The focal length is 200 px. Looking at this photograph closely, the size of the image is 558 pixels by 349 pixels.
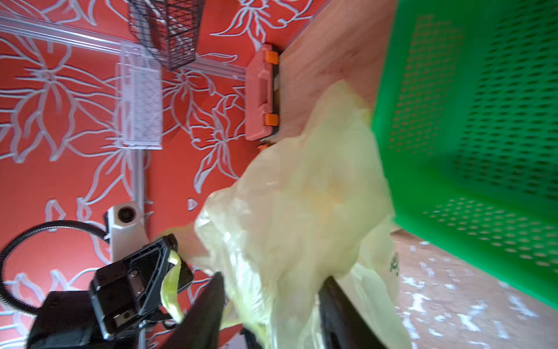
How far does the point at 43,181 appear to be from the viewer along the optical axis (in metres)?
0.553

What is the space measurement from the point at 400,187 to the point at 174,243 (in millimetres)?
266

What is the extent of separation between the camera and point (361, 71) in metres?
0.357

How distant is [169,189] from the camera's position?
69.9 cm

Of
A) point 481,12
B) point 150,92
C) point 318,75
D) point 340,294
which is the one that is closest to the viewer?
point 340,294

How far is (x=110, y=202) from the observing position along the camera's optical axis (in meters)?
0.622

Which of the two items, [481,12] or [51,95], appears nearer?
[481,12]

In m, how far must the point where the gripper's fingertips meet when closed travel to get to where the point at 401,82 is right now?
0.230

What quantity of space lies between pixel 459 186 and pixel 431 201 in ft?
0.173

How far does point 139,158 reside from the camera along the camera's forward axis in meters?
0.637

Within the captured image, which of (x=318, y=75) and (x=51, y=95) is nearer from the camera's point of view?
(x=318, y=75)

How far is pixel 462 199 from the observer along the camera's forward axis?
0.215 meters

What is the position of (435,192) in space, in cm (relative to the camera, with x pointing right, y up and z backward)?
(18.7, -2.4, -22.4)

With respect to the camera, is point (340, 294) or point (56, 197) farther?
point (56, 197)

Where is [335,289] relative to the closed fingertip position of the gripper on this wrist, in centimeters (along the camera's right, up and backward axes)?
(2.5, 0.6, 1.6)

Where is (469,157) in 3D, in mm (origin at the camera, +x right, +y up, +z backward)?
(225, 13, -223)

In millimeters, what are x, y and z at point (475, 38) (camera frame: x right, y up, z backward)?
(222, 135, -214)

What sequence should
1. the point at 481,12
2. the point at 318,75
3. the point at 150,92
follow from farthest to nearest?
1. the point at 150,92
2. the point at 318,75
3. the point at 481,12

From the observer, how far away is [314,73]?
479mm

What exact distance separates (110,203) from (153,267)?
0.535 meters

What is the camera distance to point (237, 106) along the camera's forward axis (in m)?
0.811

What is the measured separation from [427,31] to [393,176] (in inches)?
5.77

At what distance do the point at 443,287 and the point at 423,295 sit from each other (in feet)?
0.096

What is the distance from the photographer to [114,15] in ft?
1.688

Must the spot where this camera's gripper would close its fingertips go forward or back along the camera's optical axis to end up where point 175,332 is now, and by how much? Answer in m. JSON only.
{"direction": "back", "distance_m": 0.033}

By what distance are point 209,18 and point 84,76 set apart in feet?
1.387

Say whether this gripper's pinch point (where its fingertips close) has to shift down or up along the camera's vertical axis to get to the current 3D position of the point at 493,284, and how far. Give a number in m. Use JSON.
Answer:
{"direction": "down", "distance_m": 0.064}
